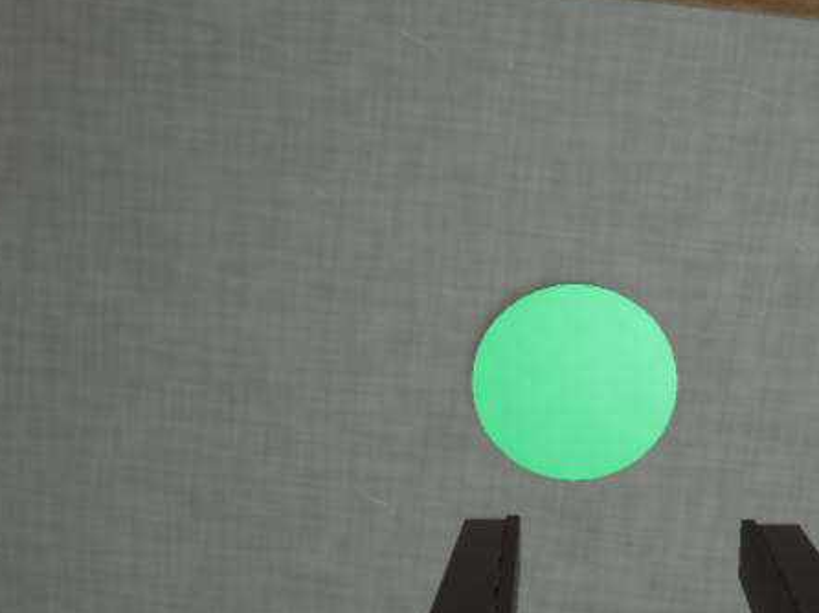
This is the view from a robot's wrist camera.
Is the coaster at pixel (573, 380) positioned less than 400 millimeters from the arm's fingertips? Yes
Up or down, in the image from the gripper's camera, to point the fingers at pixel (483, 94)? up
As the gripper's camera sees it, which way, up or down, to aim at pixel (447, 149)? up
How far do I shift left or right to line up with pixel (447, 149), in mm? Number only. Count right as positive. -61
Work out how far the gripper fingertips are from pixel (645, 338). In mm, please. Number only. 260
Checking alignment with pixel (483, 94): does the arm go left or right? left
